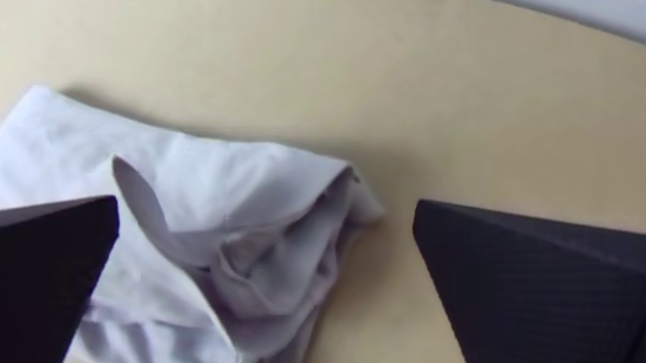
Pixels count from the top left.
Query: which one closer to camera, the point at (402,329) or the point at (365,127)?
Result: the point at (402,329)
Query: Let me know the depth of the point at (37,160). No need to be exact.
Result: 33 cm
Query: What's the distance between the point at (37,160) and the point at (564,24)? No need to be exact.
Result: 45 cm
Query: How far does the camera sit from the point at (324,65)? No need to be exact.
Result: 36 cm
